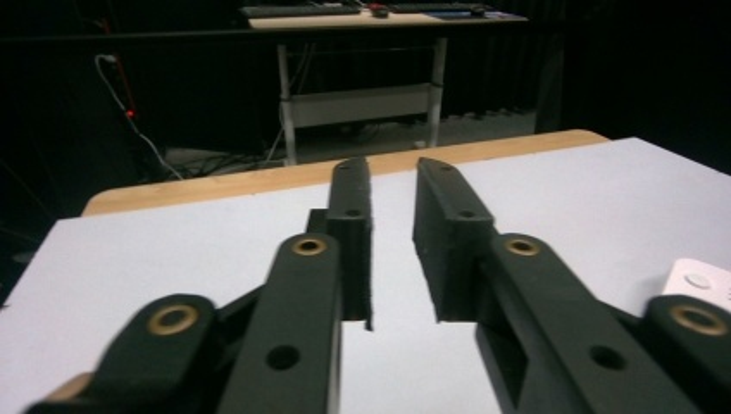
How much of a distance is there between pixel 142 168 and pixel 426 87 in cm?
150.1

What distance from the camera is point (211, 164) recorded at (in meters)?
2.071

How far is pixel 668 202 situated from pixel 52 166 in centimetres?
163.0

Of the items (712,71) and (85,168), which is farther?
(85,168)

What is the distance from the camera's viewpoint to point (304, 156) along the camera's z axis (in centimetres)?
212.8

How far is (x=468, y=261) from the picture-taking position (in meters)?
0.084

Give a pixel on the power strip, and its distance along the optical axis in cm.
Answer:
(702, 280), 28.3 cm

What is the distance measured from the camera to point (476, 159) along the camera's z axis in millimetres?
583

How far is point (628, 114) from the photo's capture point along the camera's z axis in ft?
3.758

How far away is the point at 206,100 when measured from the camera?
1952 millimetres

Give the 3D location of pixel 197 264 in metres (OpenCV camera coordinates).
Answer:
(-0.157, 0.053, 0.347)

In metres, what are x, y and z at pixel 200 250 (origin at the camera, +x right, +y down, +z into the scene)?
(-0.160, 0.042, 0.363)

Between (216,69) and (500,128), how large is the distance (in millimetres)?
1853

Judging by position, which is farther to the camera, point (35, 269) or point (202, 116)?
point (202, 116)

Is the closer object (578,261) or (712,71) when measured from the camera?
(578,261)

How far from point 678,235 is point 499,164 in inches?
8.53

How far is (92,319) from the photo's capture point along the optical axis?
291mm

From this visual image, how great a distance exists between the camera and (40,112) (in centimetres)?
117.6
